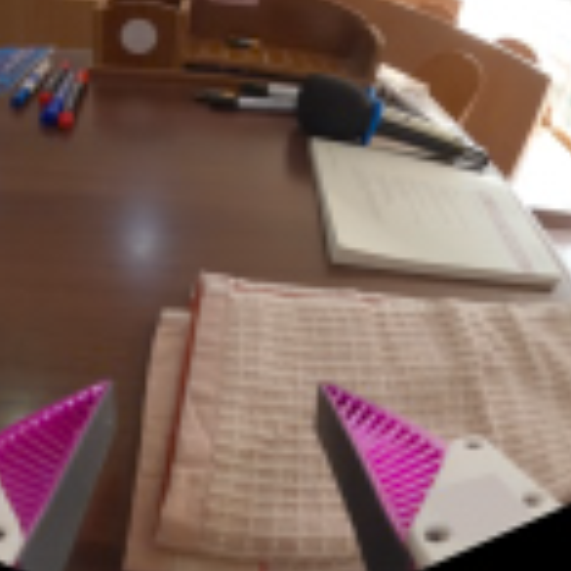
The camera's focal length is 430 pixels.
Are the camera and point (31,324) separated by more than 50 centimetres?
No.
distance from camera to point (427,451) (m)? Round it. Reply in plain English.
The depth of point (427,451) is 0.11 metres.
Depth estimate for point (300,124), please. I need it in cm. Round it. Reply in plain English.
Point (300,124) sits 46 centimetres from the camera.
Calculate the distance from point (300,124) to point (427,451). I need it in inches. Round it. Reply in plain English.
Measured point to point, point (300,124) and point (427,451) are 17 inches apart.
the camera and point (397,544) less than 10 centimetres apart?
Yes.
